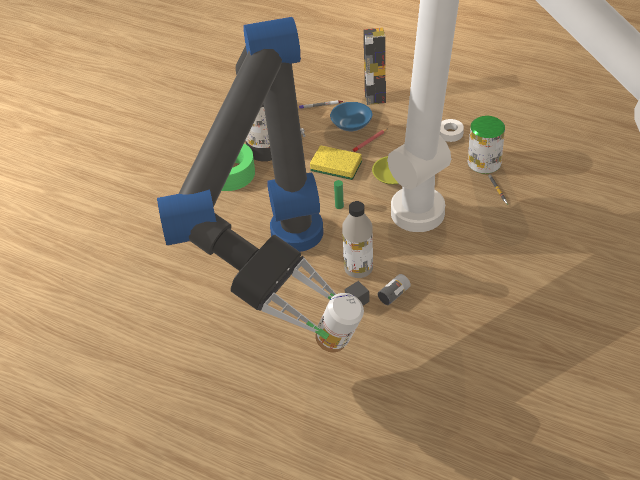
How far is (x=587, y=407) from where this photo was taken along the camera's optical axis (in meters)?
1.699

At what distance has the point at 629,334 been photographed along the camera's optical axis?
1.806 metres

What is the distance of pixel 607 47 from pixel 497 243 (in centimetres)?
67.8

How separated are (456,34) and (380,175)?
57.9 cm

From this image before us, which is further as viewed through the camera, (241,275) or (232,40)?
(232,40)

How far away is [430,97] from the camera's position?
1773mm

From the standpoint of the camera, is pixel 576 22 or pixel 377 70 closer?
pixel 576 22

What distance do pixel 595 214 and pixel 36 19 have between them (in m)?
1.596

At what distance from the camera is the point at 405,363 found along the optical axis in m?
1.786

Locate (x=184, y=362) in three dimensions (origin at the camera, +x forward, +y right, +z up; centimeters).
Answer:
(181.4, -25.4, -23.0)

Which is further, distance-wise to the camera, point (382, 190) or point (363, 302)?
point (382, 190)

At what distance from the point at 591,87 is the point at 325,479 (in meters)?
1.222

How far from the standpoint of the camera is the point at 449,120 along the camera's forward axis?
223.6 cm

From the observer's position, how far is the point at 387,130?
2.253 m

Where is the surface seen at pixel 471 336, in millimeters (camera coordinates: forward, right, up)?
(1821, 285, -182)

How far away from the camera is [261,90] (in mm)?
1738

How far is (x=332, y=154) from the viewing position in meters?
2.166
